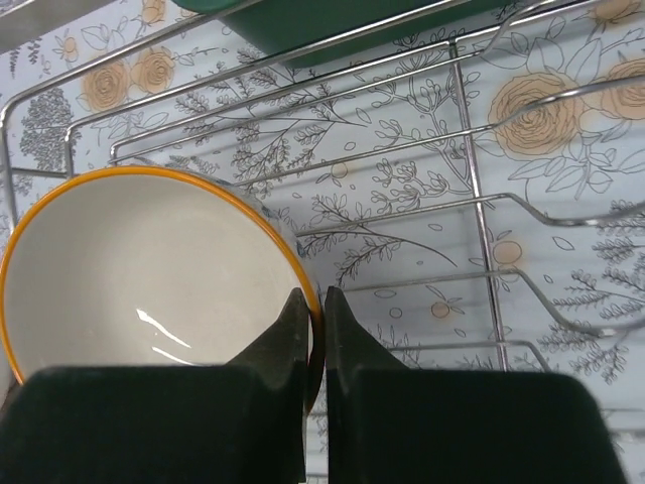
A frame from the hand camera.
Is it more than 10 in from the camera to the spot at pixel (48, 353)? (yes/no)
no
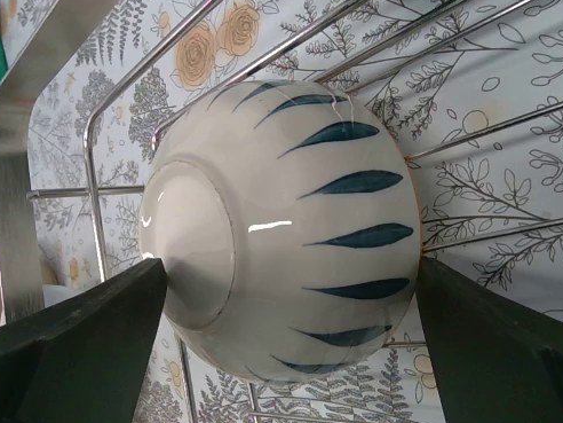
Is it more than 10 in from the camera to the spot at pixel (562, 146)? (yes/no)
no
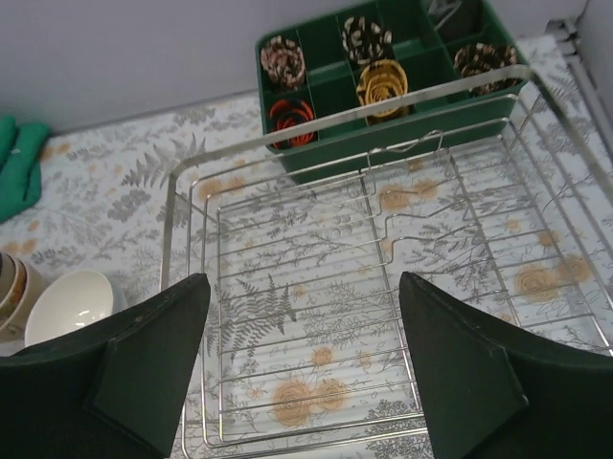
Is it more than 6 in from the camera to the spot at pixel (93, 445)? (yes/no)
no
